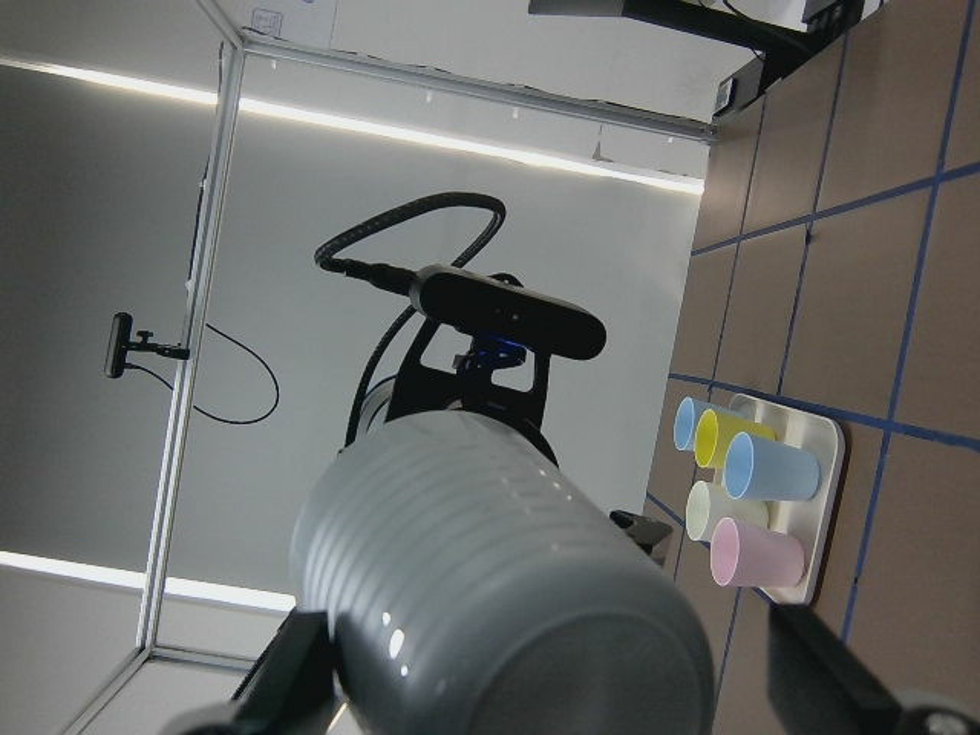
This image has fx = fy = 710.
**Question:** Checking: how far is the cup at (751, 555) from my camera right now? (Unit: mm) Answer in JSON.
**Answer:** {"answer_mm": 770}

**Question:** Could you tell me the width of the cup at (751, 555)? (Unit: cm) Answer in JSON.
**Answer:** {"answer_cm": 6.3}

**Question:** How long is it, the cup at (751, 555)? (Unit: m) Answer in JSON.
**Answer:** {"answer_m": 0.098}

